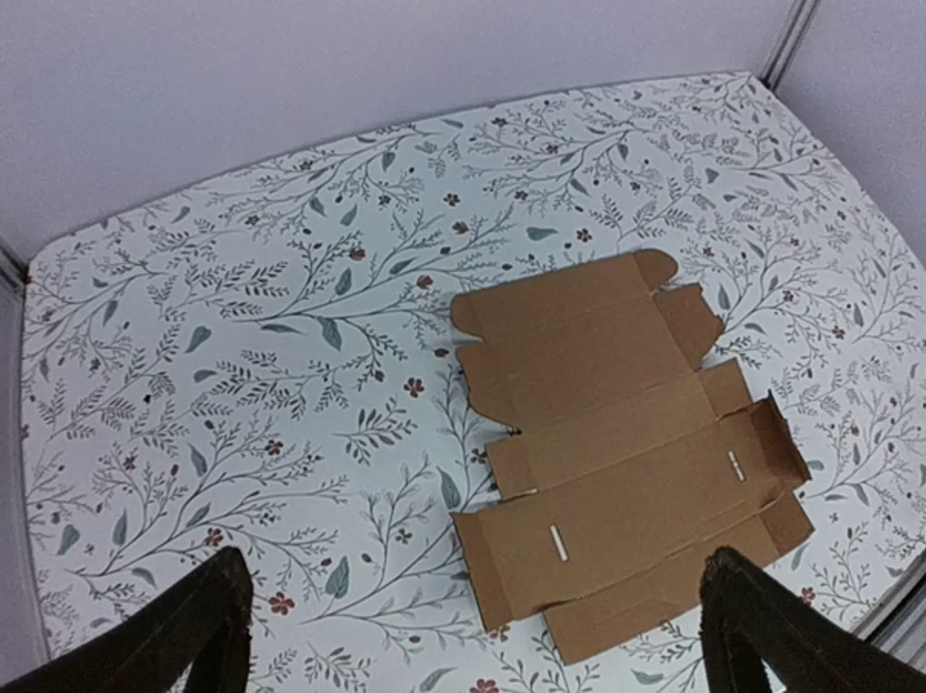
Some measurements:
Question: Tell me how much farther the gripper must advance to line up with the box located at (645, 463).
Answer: 260 mm

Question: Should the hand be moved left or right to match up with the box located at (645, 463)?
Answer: Right

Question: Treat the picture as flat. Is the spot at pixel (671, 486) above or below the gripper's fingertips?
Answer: Above

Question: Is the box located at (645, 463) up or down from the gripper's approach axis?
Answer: Down

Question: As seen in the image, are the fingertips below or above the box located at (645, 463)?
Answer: Below

